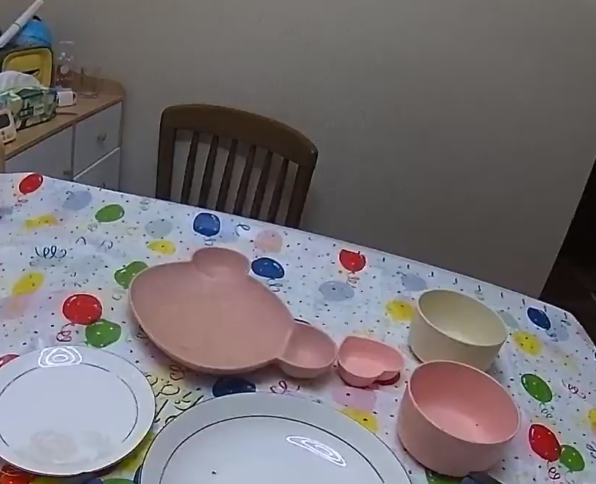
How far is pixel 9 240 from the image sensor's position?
0.641 m

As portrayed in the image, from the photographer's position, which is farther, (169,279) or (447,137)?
(447,137)

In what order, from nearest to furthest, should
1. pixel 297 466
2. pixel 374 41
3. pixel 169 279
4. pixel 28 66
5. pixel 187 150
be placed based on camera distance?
pixel 297 466, pixel 169 279, pixel 28 66, pixel 374 41, pixel 187 150

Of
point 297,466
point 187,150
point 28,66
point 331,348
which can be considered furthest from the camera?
point 187,150

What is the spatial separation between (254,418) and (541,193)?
1.219m

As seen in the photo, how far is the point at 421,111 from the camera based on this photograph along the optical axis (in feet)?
4.401

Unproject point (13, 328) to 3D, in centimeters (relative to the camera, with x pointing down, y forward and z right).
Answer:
(7.6, 48.1, -27.9)

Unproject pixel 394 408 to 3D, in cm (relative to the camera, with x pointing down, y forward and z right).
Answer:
(15.6, 49.7, 9.3)

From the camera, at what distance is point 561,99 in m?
1.278

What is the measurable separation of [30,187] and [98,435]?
19.92 inches

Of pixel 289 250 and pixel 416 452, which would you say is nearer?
pixel 416 452

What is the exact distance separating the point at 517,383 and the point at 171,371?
0.385 m

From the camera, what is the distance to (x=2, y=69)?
1024mm

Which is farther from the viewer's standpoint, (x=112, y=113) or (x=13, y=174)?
(x=112, y=113)

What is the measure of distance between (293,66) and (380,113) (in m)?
0.246

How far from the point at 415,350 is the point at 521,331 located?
0.207 metres

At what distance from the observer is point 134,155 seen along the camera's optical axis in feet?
4.777

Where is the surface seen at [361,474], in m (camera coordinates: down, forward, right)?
(0.181, 0.401, 0.051)

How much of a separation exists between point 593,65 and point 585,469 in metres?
1.138

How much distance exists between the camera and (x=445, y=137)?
4.465 ft

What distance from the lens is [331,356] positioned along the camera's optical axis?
20.31 inches

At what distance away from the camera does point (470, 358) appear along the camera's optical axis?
54.0 cm

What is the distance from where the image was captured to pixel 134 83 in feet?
4.508
